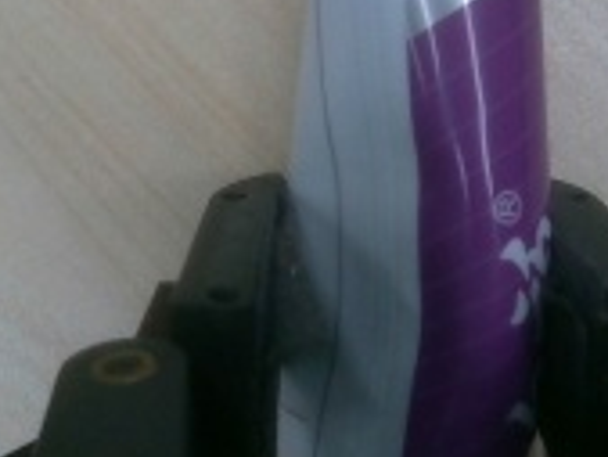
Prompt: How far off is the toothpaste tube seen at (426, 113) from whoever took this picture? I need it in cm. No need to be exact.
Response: 8 centimeters.

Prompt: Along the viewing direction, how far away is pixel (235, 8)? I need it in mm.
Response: 113 millimeters.

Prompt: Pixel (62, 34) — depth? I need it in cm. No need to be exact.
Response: 11 centimeters.

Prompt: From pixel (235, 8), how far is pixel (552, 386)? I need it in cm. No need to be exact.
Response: 7 centimeters.

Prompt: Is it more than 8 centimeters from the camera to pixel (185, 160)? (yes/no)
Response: Yes.

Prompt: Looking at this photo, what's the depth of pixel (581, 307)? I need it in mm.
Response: 74 millimeters.

